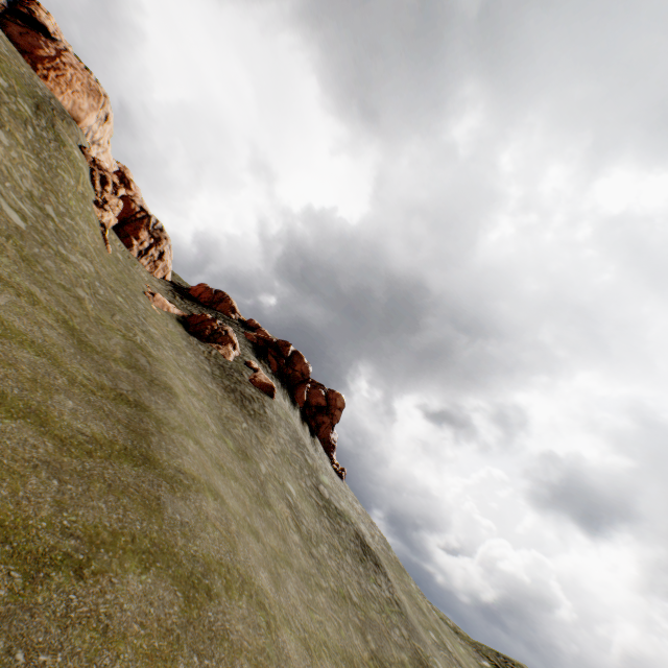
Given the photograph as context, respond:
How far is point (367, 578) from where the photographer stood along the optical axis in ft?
72.8

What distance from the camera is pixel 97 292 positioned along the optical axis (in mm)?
17844

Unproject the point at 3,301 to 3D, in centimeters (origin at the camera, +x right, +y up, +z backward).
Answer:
(-993, 99, -1004)

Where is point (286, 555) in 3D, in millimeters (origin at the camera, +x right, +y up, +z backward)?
(-2078, -9707, -14617)

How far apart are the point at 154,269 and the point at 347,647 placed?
39733 mm

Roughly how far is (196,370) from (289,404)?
1713cm

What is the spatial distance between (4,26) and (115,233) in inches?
751

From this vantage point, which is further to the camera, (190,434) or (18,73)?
(18,73)

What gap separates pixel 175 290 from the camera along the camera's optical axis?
4109cm

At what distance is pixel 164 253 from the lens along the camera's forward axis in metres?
40.3

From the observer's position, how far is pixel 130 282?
26.8 m

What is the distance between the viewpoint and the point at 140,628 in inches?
222

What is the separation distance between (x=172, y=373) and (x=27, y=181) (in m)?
13.0

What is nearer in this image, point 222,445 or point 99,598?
point 99,598

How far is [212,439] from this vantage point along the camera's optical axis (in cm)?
1611

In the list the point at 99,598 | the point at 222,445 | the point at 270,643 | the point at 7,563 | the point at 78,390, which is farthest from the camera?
the point at 222,445

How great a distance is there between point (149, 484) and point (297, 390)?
3350 cm

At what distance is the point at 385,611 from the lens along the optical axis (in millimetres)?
20766

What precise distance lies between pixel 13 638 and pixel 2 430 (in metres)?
3.98

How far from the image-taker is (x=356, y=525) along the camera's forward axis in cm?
2703

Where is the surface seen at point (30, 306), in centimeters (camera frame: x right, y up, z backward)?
(-1018, 93, -1122)

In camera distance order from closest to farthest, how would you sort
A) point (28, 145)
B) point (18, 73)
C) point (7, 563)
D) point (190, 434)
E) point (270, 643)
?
1. point (7, 563)
2. point (270, 643)
3. point (190, 434)
4. point (28, 145)
5. point (18, 73)

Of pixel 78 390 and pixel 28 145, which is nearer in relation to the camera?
pixel 78 390
